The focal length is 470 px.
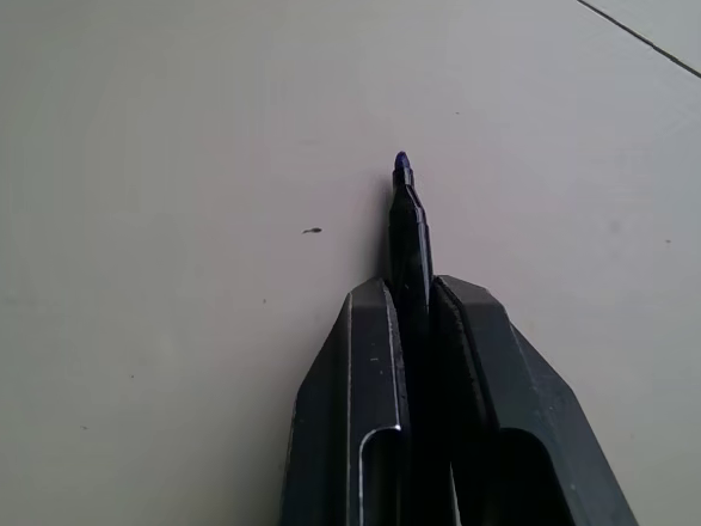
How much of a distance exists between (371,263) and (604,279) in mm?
54

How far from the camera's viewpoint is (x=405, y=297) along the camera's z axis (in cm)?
9.0

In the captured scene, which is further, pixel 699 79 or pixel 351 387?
pixel 699 79

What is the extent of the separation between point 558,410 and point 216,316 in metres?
0.07

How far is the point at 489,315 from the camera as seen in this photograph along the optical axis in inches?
2.87

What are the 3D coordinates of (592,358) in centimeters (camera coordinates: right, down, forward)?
(5.1, 2.0, 10.0)

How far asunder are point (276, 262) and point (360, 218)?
2.4cm

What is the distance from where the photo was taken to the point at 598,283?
0.11 m

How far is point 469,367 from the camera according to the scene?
0.214 ft

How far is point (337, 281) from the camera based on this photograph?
10.9 cm

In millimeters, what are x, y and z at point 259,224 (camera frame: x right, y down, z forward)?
(-22, -9, 115)

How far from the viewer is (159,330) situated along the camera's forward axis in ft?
0.32

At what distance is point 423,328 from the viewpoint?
0.281 feet

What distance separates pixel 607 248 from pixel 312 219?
0.07 meters

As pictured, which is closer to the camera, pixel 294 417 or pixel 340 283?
pixel 294 417

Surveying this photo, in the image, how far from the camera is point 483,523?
0.06m

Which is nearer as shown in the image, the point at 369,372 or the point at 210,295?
the point at 369,372

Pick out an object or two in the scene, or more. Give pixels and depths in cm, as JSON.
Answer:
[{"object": "marker", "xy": [407, 230], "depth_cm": 9.9}]
